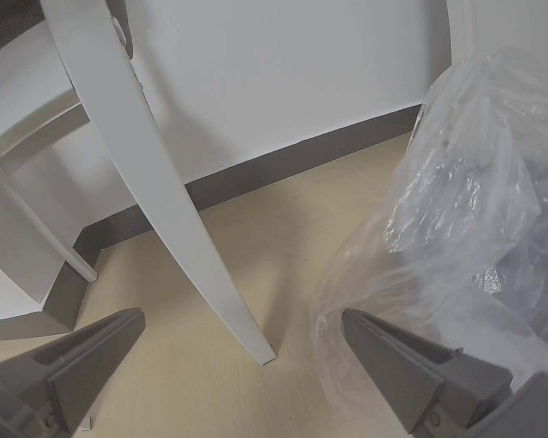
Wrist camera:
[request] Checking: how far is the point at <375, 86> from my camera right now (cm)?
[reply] 57.1 centimetres.
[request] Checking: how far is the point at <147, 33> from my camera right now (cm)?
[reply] 31.4 centimetres.
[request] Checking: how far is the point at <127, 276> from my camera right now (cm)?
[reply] 44.3 centimetres.
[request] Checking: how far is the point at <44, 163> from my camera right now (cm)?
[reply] 35.2 centimetres.
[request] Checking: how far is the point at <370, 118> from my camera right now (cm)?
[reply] 62.6 centimetres.
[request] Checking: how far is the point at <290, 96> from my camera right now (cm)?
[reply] 51.0 centimetres.
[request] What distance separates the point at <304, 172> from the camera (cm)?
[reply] 64.3 centimetres.
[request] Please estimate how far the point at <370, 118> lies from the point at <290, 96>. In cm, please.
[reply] 28.8 centimetres.
